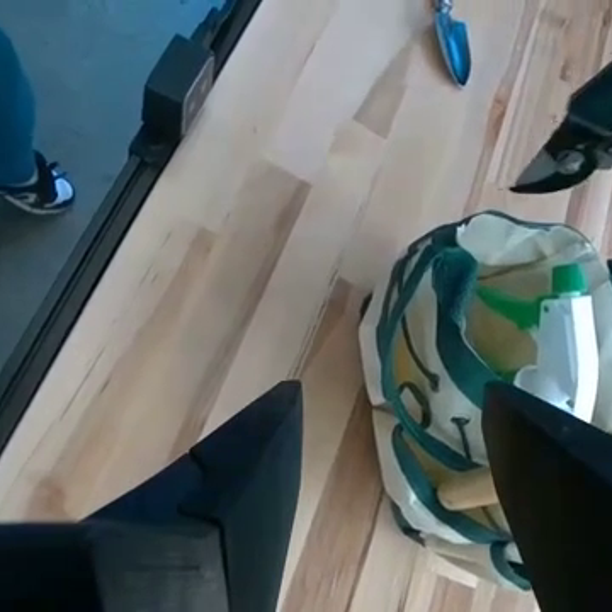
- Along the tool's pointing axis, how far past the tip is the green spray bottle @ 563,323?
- 15.1 cm.
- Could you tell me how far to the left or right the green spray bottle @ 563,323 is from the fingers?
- 9.3 cm to the right.
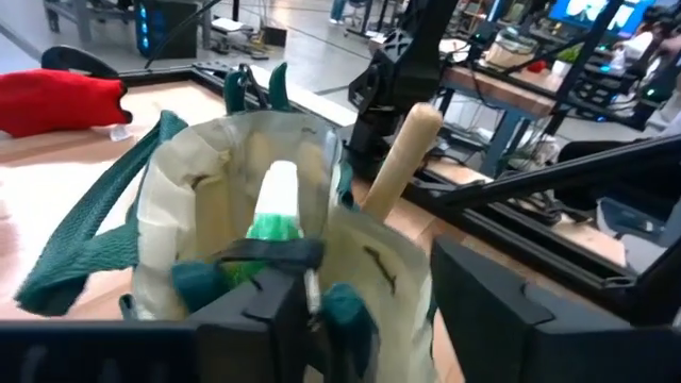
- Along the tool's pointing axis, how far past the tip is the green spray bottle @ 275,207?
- 2.0 cm.
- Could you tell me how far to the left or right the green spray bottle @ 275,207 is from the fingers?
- 3.5 cm to the left.
